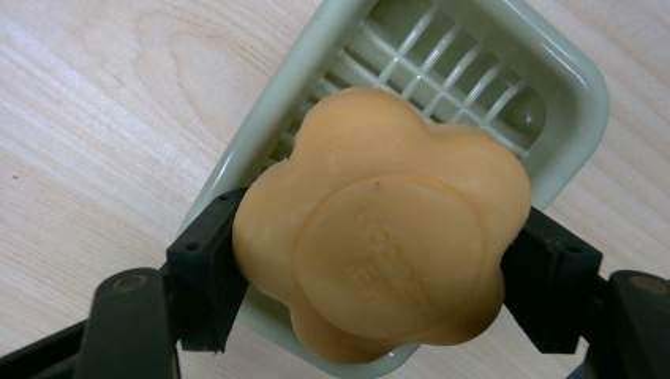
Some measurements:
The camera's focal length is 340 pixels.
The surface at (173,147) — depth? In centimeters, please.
About 13.1cm from the camera.

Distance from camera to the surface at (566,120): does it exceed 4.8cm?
yes

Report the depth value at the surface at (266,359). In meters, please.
0.154m or so.

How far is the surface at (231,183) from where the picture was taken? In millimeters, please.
112mm, roughly.

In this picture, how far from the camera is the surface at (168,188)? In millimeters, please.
I'd estimate 135mm.

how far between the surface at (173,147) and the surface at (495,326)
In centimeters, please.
approx 15.5cm

